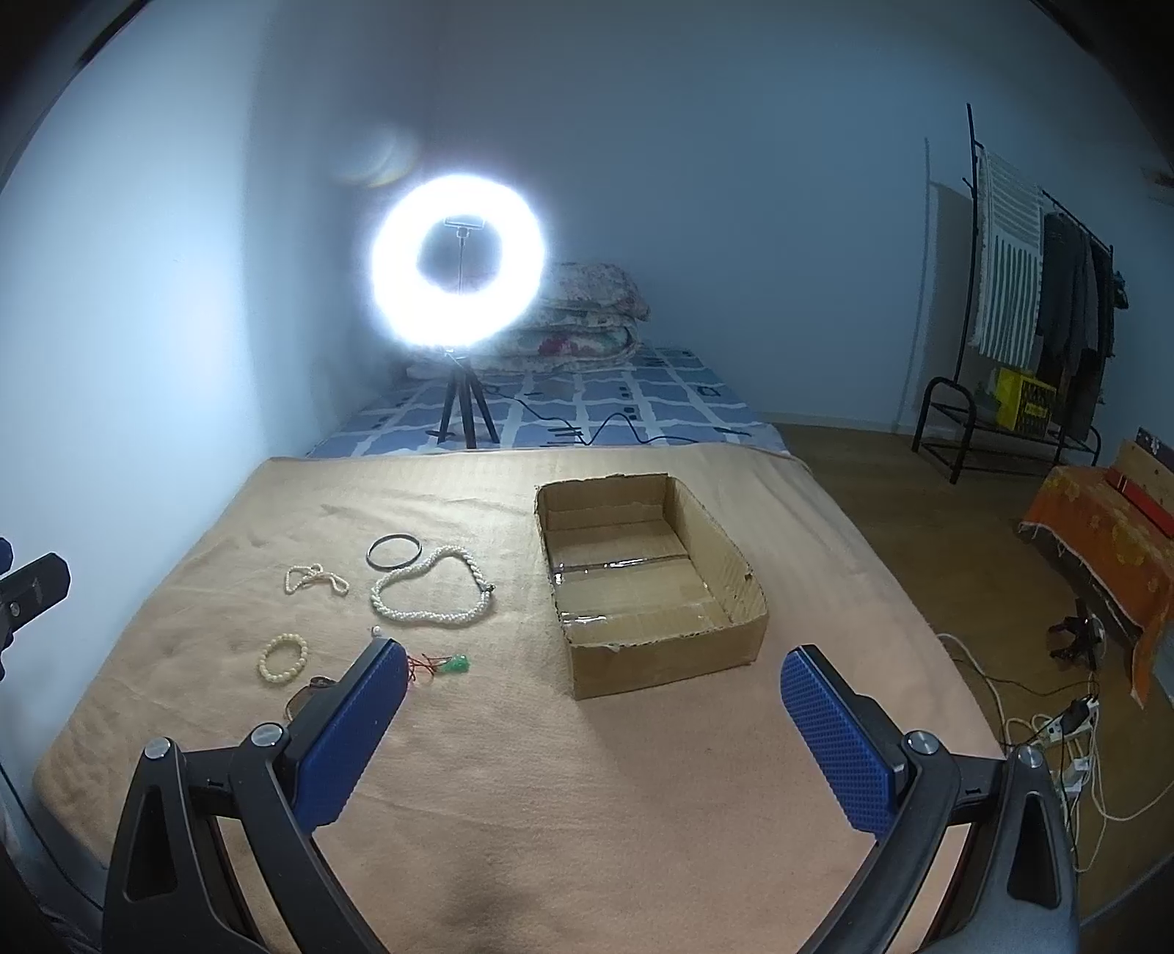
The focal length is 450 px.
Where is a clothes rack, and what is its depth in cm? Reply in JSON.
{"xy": [968, 422], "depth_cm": 130.6}
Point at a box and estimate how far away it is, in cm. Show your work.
Position in the image: (658, 601)
Edges: (553, 594), (742, 556)
Size in pixels = sqrt((742 - 553)**2 + (594 - 556)**2) = 193 px
Physical size ~ 18.9 cm
Depth = focal length * physical size / size in pixels = 450 * 18.9 / 193 = 44.1 cm
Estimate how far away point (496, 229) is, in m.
0.629
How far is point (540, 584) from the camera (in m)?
0.472
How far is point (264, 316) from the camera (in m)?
0.647
